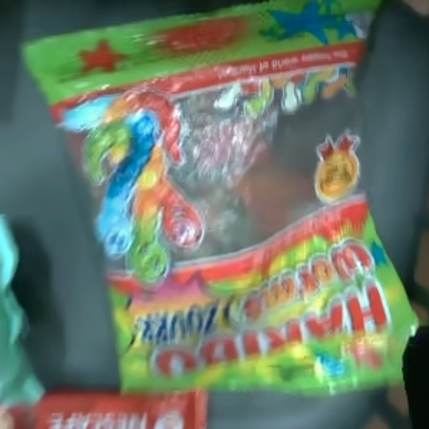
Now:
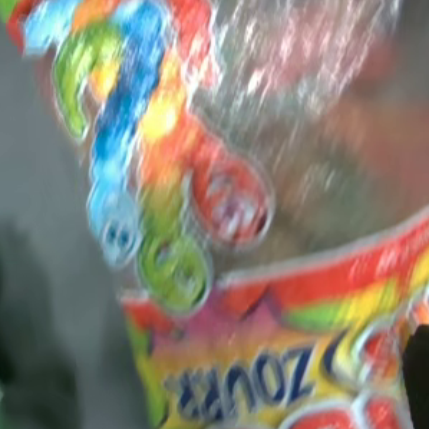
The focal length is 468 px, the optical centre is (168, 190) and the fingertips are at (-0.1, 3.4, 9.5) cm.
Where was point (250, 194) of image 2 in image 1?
[193, 222]
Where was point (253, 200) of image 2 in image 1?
[194, 225]
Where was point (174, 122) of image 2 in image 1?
[156, 181]
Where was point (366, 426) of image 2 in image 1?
[242, 347]
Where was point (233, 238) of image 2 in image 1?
[182, 245]
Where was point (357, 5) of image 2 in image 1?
[254, 131]
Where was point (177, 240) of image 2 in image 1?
[152, 244]
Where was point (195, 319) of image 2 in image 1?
[159, 287]
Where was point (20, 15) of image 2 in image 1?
[65, 106]
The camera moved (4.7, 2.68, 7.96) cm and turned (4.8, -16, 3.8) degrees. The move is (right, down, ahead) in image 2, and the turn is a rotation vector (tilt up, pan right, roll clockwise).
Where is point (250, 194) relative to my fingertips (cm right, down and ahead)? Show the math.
Match in image 1: (193, 222)
Lens distortion: small
Without the rotation = (193, 222) rotated by (-4.8, 16, -3.8) degrees = (334, 259)
Shift in x = 334 - 250 = 84 px
Pixels from centre = 334 - 168 = 166 px
Depth = (focal length * move right - pixels from centre * move ahead) / shift = (468 * 4.7 - 166 * 7.96) / 84 = (2199.6 - 1321.36) / 84 = 878.24 / 84 = 10.5 cm
Right of the camera = (x - centre x) * depth / focal length = (250 - 168) * 10.5 / 468 = 1.8 cm
Down from the camera = (y - centre y) * depth / focal length = (194 - 190) * 10.5 / 468 = 0.1 cm
From the fingertips = (right, down, depth) - fingertips = (1.8, 0.1, 10.5) - (-0.1, 3.4, 9.5) = (1.9, -3.3, 1.0) cm
Is that point where the fingertips would close? no
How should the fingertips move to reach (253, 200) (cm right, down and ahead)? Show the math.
Match in image 1: (194, 225)
Lens distortion: small
Without the rotation = (194, 225) rotated by (-4.8, 16, -3.8) degrees = (336, 262)
Shift in x = 336 - 253 = 83 px
Pixels from centre = 336 - 168 = 168 px
Depth = (focal length * move right - pixels from centre * move ahead) / shift = (468 * 4.7 - 168 * 7.96) / 83 = (2199.6 - 1337.28) / 83 = 862.32 / 83 = 10.4 cm
Right of the camera = (x - centre x) * depth / focal length = (253 - 168) * 10.4 / 468 = 1.9 cm
Down from the camera = (y - centre y) * depth / focal length = (200 - 190) * 10.4 / 468 = 0.2 cm
From the fingertips = (right, down, depth) - fingertips = (1.9, 0.2, 10.4) - (-0.1, 3.4, 9.5) = (2.0, -3.2, 0.9) cm
Is that point where the fingertips would close? no
